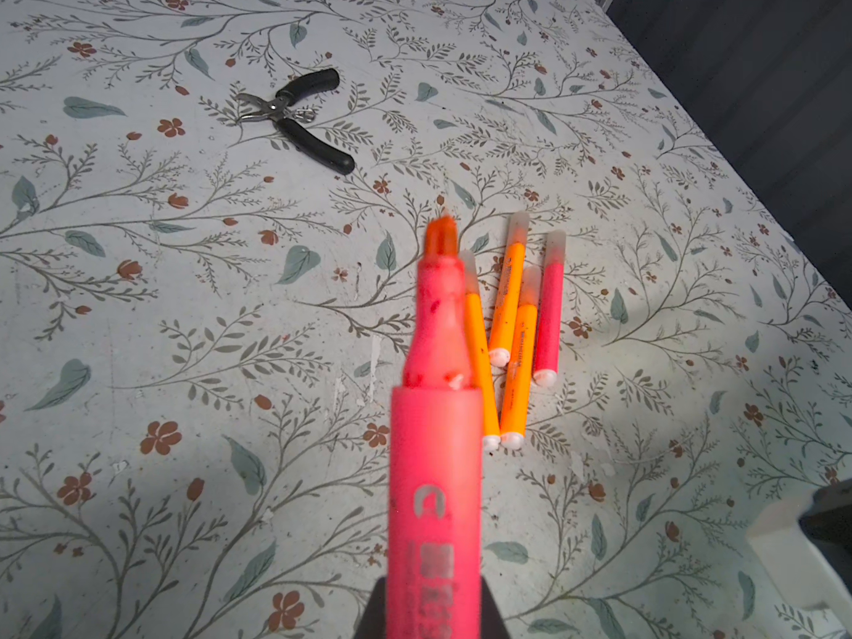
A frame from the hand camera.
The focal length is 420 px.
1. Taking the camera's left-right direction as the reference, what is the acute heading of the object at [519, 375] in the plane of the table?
76°
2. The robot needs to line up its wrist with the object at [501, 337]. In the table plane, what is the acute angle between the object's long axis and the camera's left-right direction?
76°
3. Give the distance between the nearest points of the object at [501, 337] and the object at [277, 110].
12.4 cm
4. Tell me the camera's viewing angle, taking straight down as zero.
37°
